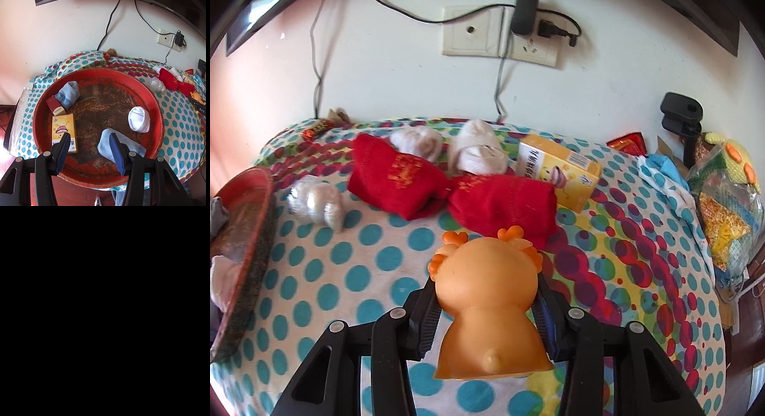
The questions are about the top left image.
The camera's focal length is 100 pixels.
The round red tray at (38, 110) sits 22.5 centimetres from the camera.
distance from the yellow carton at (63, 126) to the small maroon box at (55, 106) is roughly 6.0 centimetres
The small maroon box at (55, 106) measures 3.0 centimetres across.
